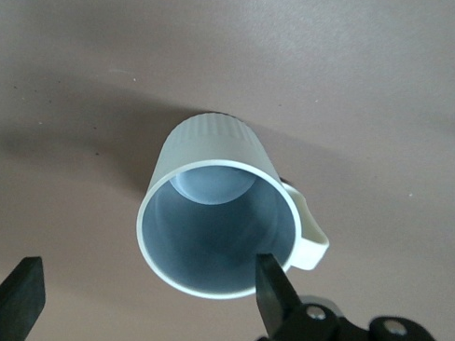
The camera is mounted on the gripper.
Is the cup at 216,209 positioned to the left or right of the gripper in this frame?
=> Right
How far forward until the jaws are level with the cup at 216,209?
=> 4.4 in
